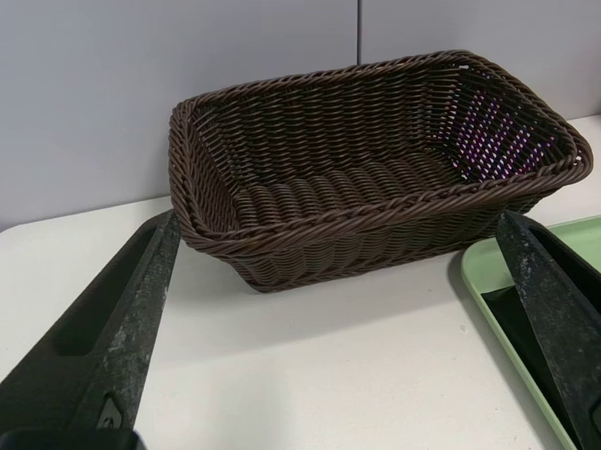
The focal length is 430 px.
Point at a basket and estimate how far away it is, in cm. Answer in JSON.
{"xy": [349, 168], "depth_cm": 44.8}
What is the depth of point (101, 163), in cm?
42.1
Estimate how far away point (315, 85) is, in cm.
39.6
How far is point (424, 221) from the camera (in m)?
0.294
